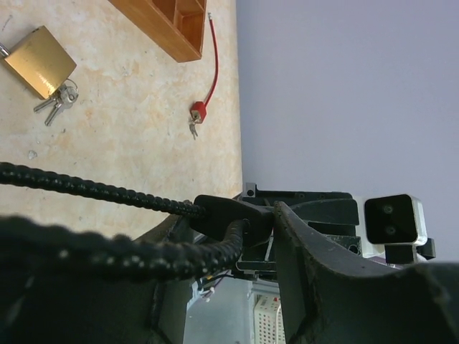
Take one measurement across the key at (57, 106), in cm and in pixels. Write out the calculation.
Physical size: about 4.1 cm
Edges: (47, 117), (75, 89)
Size in pixels = sqrt((75 - 47)^2 + (117 - 89)^2) = 40 px
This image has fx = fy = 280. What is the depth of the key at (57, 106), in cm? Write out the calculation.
Distance from the camera = focal length * physical size / size in pixels = 280 * 4.1 / 40 = 28.7 cm
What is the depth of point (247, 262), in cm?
22.5
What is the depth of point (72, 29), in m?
0.31
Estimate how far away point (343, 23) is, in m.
0.71
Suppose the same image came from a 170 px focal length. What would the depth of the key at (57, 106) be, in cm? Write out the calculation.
Distance from the camera = focal length * physical size / size in pixels = 170 * 4.1 / 40 = 17.4 cm
